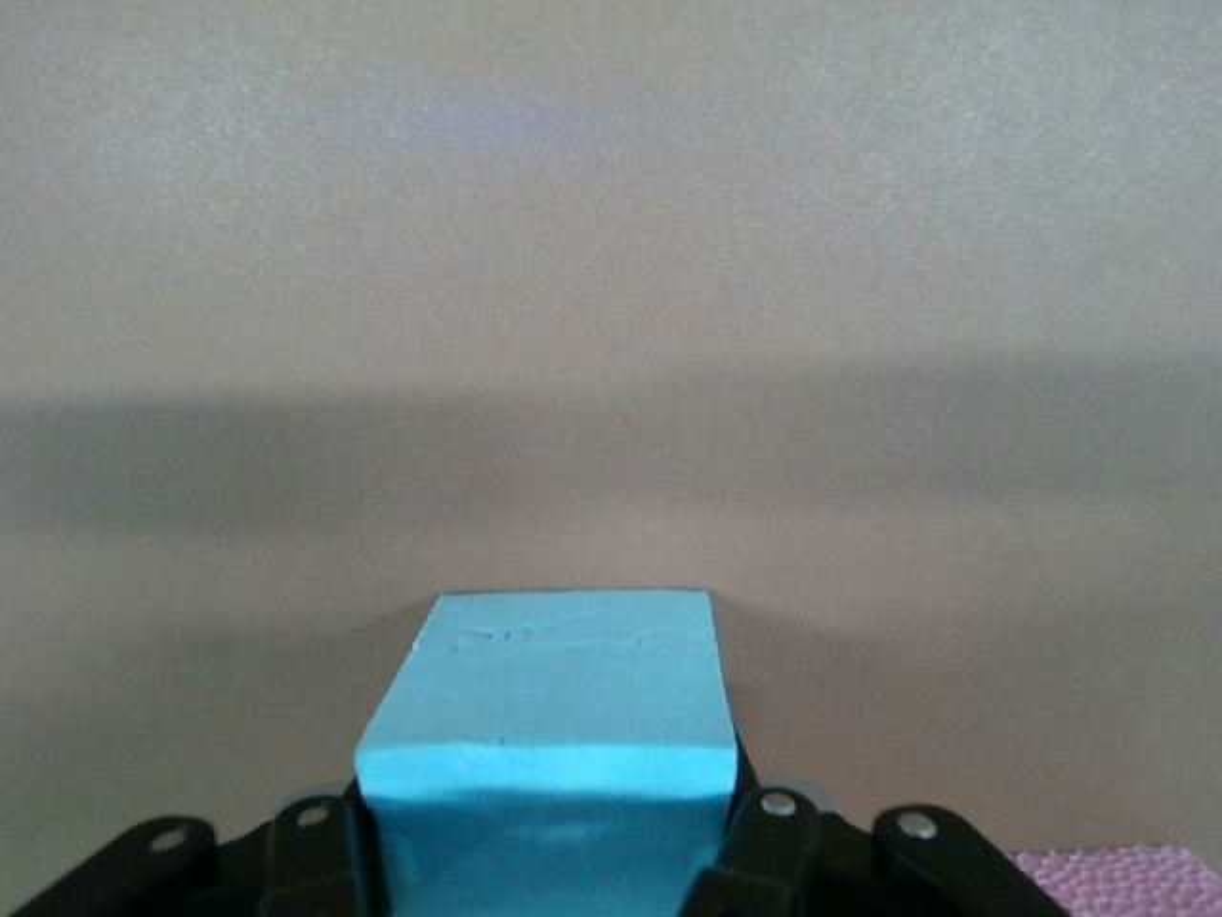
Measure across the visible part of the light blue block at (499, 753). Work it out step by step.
Actual size: about 5.7 cm
Edge pixels: (356, 753), (736, 753)
Size in pixels = 736 - 356 = 380 px
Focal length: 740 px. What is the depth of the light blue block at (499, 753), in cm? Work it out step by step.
Depth = focal length * actual size / size in pixels = 740 * 5.7 / 380 = 11.1 cm
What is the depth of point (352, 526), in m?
0.168
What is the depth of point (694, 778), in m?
0.110
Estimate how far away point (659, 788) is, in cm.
11.0
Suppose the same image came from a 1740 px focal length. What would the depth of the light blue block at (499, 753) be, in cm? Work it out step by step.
Depth = focal length * actual size / size in pixels = 1740 * 5.7 / 380 = 26.1 cm
